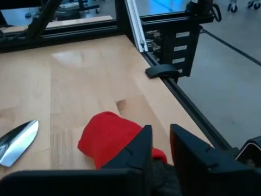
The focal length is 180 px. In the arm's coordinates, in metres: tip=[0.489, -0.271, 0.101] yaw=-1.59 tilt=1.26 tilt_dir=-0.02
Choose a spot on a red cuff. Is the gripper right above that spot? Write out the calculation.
Red cuff: pixel (110, 142)
Spot straight below the gripper: (155, 169)
Offset right in the image ≈ -0.037 m
Offset up in the image ≈ 0.022 m
Image right, in the arm's axes = (cos(yaw), sin(yaw)) = (cos(-1.59), sin(-1.59)) = (-0.019, -1.000)
Image up, in the arm's axes = (-sin(yaw), cos(yaw)) = (1.000, -0.019)
Move = offset right · image right + offset up · image up = -0.037 · (-0.019, -1.000) + 0.022 · (1.000, -0.019) = (0.023, 0.037) m
Goal = tip + move = (0.489, -0.271) + (0.023, 0.037) = (0.512, -0.234) m
Length of the move = √(0.023² + 0.037²) = 0.044 m
Lined up (within 0.02 m)? 0.044 ≥ 0.02, so no
